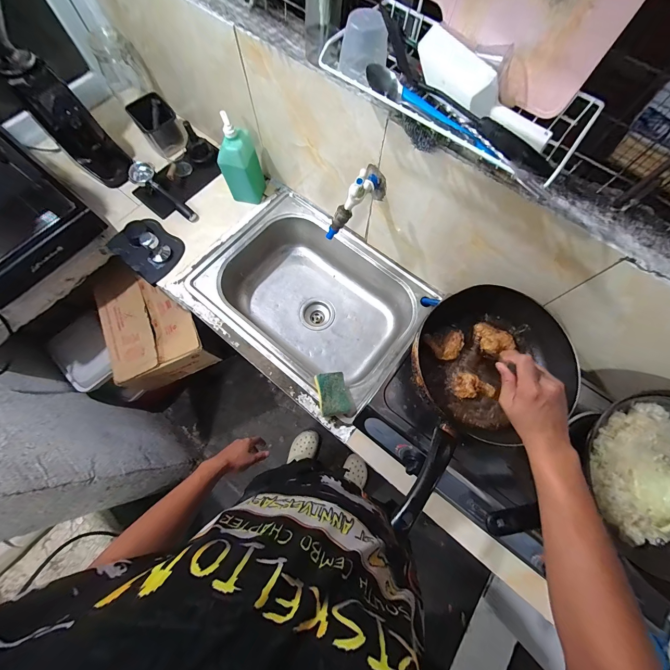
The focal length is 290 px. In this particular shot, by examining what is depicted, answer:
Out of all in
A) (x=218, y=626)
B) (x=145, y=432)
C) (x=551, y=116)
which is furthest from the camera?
(x=145, y=432)

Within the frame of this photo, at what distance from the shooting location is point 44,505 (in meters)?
0.659

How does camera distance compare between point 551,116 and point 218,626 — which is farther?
point 551,116

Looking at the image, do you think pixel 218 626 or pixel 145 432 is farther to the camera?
pixel 145 432

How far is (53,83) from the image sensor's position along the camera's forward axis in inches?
30.53

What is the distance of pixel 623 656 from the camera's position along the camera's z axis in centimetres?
26.5

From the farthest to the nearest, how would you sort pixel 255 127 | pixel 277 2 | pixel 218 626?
pixel 255 127 → pixel 277 2 → pixel 218 626

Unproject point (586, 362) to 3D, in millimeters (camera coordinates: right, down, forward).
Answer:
(557, 60, 645)

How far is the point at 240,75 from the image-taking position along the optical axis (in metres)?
0.688

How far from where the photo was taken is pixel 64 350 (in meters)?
1.050

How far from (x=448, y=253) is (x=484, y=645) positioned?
1537mm

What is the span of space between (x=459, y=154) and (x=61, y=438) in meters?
1.174

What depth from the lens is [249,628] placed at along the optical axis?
20.3 cm

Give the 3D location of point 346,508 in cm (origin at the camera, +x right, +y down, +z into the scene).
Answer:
(1.5, 22.5, 38.0)

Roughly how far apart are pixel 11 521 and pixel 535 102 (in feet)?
4.000

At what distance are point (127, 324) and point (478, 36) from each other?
113.6cm

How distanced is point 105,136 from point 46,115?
0.149m

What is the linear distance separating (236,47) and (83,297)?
881 mm

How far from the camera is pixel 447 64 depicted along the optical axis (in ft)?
1.267

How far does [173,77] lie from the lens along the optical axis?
2.976 feet

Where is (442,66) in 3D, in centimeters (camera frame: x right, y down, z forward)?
(14.3, -35.8, 38.9)

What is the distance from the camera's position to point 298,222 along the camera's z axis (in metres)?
0.910

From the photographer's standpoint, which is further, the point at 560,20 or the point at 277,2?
the point at 277,2
